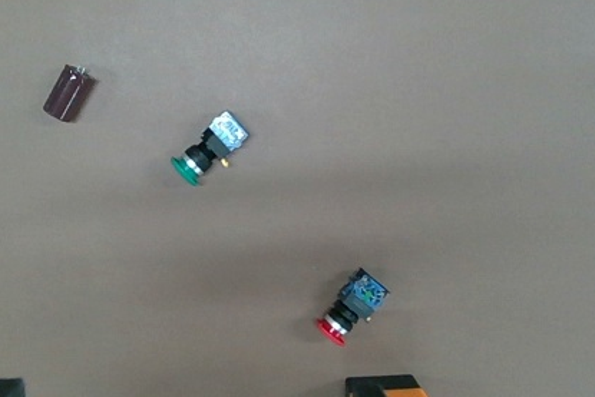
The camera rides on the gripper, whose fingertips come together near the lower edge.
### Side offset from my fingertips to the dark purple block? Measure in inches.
left 5.4

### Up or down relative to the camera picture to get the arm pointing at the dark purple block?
up

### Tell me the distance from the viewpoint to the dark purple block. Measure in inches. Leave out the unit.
21.4

